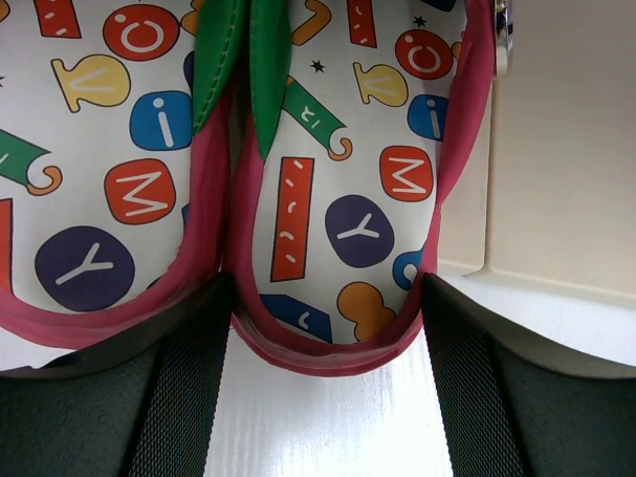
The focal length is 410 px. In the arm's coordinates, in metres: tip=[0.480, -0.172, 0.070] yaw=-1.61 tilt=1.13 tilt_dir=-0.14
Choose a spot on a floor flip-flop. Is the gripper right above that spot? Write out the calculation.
Floor flip-flop: pixel (115, 156)
Going straight down, the gripper lands at: (327, 287)
Gap right in the image: about -0.072 m
Gap up in the image: about 0.039 m
Image right, in the arm's axes = (cos(yaw), sin(yaw)) = (cos(-1.61), sin(-1.61)) = (-0.039, -0.999)
Image up, in the arm's axes = (-sin(yaw), cos(yaw)) = (0.999, -0.039)
Move = gap right * image right + gap up * image up = -0.072 * (-0.039, -0.999) + 0.039 * (0.999, -0.039) = (0.042, 0.070) m
New position = tip + move = (0.480, -0.172) + (0.042, 0.070) = (0.522, -0.102) m
Distance to move = sqrt(0.042^2 + 0.070^2) = 0.082 m
Lined up (within 0.02 m)? 0.082 >= 0.02, so no
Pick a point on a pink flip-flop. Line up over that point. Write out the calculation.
Pink flip-flop: pixel (373, 74)
Going straight down, the gripper lands at: (327, 287)
Gap right in the image: about 0.017 m
Gap up in the image: about 0.084 m
Image right, in the arm's axes = (cos(yaw), sin(yaw)) = (cos(-1.61), sin(-1.61)) = (-0.039, -0.999)
Image up, in the arm's axes = (-sin(yaw), cos(yaw)) = (0.999, -0.039)
Move = gap right * image right + gap up * image up = 0.017 * (-0.039, -0.999) + 0.084 * (0.999, -0.039) = (0.083, -0.020) m
New position = tip + move = (0.480, -0.172) + (0.083, -0.020) = (0.563, -0.192) m
Distance to move = sqrt(0.083^2 + (-0.020)^2) = 0.085 m
Lined up before moving (within 0.02 m)? 0.085 >= 0.02, so no
